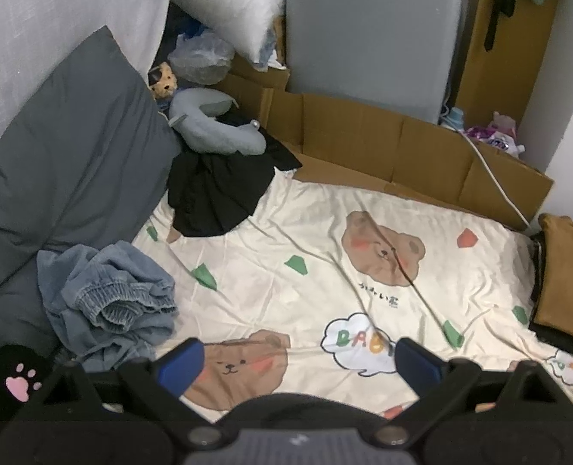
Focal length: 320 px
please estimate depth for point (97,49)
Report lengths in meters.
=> 0.583 m
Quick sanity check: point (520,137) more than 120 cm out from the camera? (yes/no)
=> no
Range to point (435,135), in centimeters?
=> 79.5 cm
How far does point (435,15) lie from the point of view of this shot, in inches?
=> 23.4 in
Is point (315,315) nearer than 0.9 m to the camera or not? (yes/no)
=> yes
